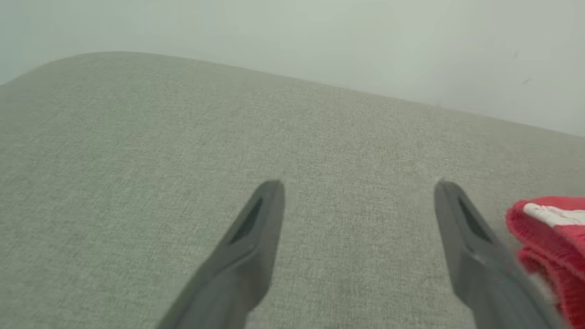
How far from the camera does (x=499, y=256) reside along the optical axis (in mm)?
76

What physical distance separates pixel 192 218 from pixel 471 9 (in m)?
0.485

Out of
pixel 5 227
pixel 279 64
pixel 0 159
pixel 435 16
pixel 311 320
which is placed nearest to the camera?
pixel 311 320

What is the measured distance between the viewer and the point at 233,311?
7.4 cm

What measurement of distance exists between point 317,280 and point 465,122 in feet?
0.845

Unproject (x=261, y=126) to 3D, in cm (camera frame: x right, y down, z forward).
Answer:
(-2.4, -3.0, 31.0)

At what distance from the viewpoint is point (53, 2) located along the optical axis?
60.3 cm

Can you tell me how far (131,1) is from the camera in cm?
58.3

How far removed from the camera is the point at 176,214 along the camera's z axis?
22.6 centimetres

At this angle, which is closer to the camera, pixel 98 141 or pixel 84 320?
pixel 84 320

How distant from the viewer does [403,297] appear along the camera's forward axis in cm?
18.6

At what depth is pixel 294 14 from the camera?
1.812ft

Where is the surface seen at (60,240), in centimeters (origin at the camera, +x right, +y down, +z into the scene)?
(-12.0, 4.0, 21.1)

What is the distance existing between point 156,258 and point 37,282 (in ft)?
0.175

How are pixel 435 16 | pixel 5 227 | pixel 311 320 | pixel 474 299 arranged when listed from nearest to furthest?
pixel 474 299 < pixel 311 320 < pixel 5 227 < pixel 435 16

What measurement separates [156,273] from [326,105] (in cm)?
21.9

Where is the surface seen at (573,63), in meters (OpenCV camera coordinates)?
(0.421, -0.154, 0.513)

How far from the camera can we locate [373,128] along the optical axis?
0.327 meters

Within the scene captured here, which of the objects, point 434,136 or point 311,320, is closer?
point 311,320

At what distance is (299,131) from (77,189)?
0.509ft

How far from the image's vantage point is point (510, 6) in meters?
0.492

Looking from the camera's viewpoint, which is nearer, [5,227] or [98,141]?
[5,227]

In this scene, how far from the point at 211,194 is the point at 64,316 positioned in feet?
0.315
